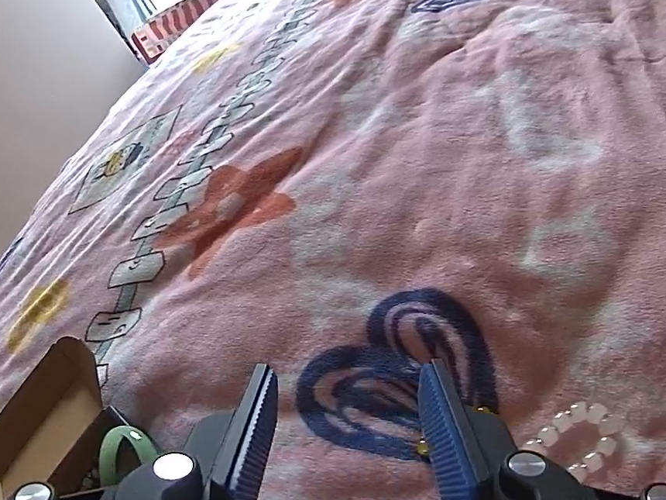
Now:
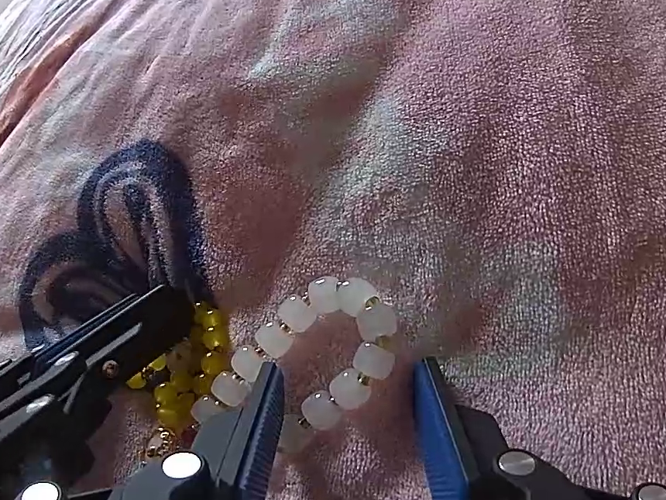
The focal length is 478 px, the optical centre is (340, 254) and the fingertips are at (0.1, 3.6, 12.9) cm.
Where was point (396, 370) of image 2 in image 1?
[616, 451]
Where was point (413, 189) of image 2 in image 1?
[632, 359]
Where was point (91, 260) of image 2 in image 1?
[384, 368]
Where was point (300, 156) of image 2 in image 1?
[560, 329]
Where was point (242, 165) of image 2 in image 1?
[522, 327]
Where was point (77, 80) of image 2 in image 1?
[325, 210]
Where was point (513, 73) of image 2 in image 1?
out of view
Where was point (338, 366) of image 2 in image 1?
[586, 450]
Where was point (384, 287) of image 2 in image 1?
[609, 408]
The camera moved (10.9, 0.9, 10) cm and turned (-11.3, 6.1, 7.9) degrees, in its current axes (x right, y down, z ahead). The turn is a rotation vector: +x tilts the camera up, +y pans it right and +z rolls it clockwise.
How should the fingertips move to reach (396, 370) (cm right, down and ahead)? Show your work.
Same point in image 1: (616, 451)
Lens distortion: too large to triangulate
Depth: about 11.2 cm
Right of the camera = (x - centre x) * depth / focal length = (396 - 340) * 11.2 / 478 = 1.3 cm
Down from the camera = (y - centre y) * depth / focal length = (370 - 254) * 11.2 / 478 = 2.7 cm
From the fingertips = (right, down, depth) - fingertips = (1.3, 2.7, 11.2) - (0.1, 3.6, 12.9) = (1.2, -0.9, -1.7) cm
Between the fingers? maybe
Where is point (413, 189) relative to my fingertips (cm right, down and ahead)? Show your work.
Same point in image 1: (632, 359)
Lens distortion: too large to triangulate
Depth: about 12.4 cm
Right of the camera = (x - centre x) * depth / focal length = (413 - 340) * 12.4 / 478 = 1.9 cm
Down from the camera = (y - centre y) * depth / focal length = (189 - 254) * 12.4 / 478 = -1.7 cm
From the fingertips = (right, down, depth) - fingertips = (1.9, -1.7, 12.4) - (0.1, 3.6, 12.9) = (1.8, -5.3, -0.5) cm
Between the fingers? no
